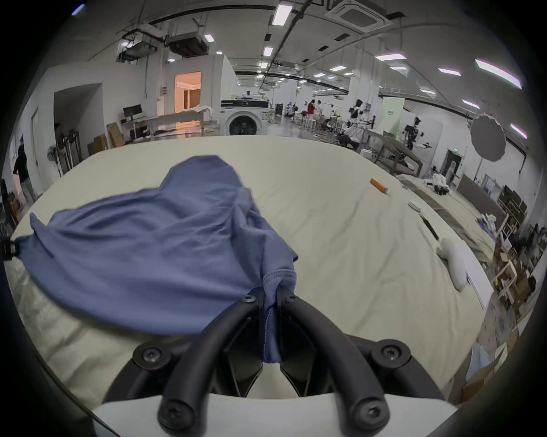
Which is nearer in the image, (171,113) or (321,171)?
(321,171)

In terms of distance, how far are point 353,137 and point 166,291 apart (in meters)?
5.40

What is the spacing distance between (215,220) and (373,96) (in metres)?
8.06

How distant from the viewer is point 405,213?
356mm

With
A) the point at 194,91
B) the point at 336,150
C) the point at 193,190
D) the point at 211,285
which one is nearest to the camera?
the point at 211,285

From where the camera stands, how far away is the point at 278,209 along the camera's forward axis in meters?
0.30

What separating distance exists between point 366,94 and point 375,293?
307.48 inches

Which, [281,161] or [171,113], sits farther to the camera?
[171,113]

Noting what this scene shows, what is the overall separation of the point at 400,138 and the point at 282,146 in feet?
14.66

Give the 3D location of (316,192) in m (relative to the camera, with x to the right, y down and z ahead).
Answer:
(0.103, -0.063, 0.376)

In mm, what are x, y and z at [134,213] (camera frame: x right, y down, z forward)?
(-210, -8, 184)

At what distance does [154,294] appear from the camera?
103 millimetres

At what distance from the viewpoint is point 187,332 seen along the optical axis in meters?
0.09

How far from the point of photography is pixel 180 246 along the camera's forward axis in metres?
0.14

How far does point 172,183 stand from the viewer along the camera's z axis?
0.26 m

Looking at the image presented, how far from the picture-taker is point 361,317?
0.495 feet

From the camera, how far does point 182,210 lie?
7.10 inches

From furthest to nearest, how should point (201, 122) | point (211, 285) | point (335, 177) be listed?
point (201, 122) → point (335, 177) → point (211, 285)

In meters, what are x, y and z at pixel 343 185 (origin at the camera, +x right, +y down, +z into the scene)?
(0.199, -0.094, 0.429)

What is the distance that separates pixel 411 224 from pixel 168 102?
777.9cm

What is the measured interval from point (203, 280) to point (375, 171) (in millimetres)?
768

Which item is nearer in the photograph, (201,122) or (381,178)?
(381,178)

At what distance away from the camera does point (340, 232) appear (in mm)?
270
